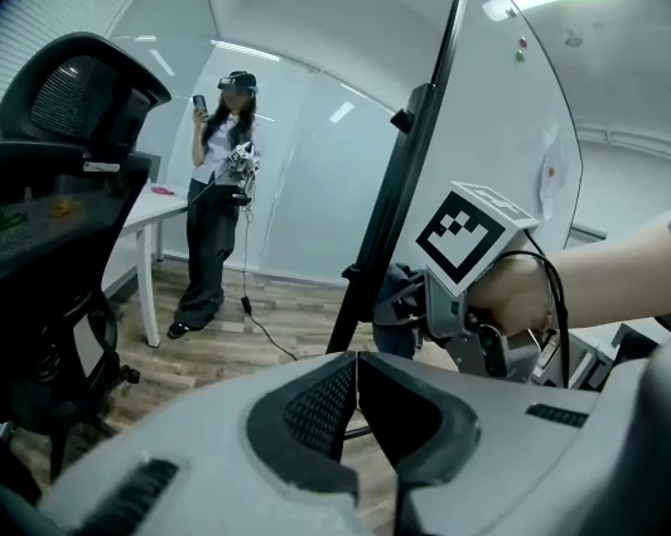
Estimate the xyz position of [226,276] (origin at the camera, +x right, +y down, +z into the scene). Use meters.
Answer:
(-1.131, 0.096, 1.857)

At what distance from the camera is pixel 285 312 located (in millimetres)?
1718

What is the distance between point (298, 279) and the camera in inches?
91.21

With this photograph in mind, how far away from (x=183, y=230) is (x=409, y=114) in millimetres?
2303

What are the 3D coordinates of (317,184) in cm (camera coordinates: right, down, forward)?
(-21.4, -92.8, 201.8)

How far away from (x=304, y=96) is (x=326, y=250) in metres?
1.78

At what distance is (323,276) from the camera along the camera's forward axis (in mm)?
2434

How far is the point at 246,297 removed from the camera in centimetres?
154.9

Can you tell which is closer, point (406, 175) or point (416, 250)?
point (416, 250)

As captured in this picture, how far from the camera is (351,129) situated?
187.5 centimetres

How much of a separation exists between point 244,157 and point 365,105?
1746mm

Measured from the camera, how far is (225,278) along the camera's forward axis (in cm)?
183.8

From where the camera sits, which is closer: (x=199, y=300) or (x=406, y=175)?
(x=406, y=175)

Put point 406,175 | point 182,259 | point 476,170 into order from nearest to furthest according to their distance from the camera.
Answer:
point 406,175 < point 182,259 < point 476,170

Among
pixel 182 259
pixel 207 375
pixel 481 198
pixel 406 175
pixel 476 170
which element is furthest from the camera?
pixel 476 170

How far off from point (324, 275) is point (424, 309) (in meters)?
2.27

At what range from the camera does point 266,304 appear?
171.9 centimetres

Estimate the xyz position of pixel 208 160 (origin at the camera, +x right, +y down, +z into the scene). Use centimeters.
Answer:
(-77.6, -63.3, 95.1)

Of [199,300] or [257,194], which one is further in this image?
[257,194]

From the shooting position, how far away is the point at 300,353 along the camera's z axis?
4.346 ft

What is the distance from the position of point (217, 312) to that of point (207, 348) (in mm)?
372

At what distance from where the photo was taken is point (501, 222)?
3.63 inches

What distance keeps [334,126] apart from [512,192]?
256.7 centimetres
